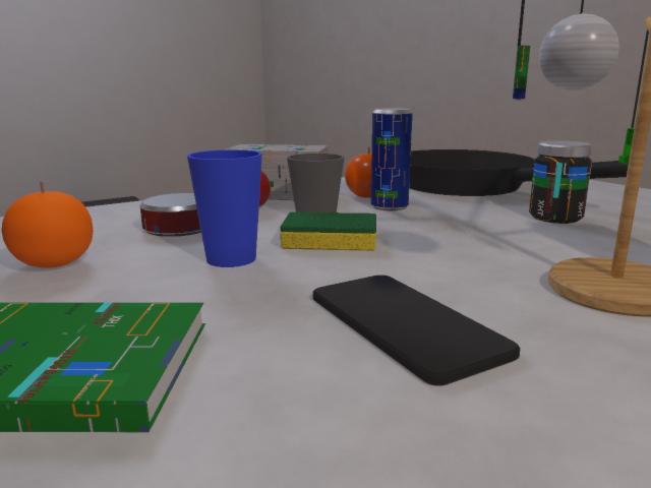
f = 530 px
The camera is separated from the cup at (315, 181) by 64.7 cm.
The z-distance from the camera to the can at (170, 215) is 59.8 cm.
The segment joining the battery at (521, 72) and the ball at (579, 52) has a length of 12.6 cm.
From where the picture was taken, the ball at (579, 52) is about 33.3 cm away.
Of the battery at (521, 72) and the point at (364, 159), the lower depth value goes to the battery at (521, 72).
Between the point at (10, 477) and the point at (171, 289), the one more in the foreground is the point at (10, 477).
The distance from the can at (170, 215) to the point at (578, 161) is 48.2 cm.
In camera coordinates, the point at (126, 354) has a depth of 31.1 cm.
